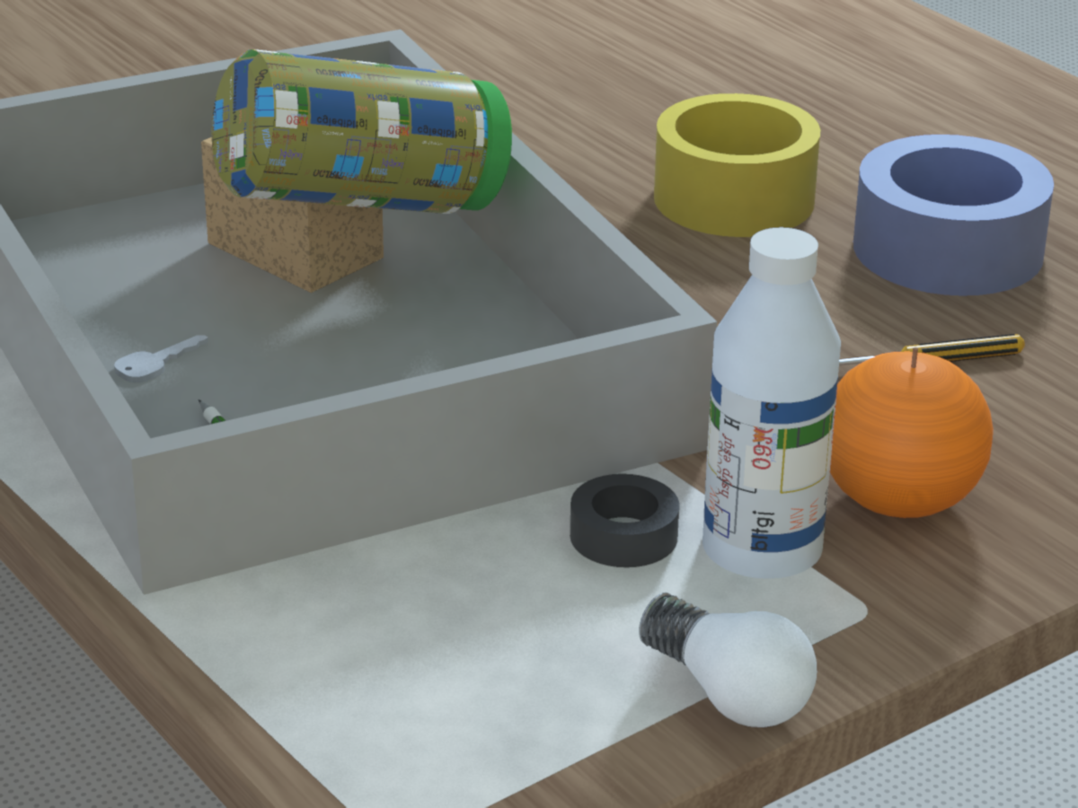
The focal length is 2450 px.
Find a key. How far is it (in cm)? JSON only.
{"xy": [154, 362], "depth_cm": 130.4}
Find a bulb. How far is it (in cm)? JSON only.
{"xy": [736, 657], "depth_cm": 103.5}
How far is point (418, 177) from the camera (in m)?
1.312
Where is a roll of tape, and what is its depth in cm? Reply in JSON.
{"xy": [619, 536], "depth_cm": 115.2}
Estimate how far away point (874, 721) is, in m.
1.081
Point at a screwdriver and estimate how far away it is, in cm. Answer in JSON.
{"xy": [963, 348], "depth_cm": 132.3}
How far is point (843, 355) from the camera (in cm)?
133.3
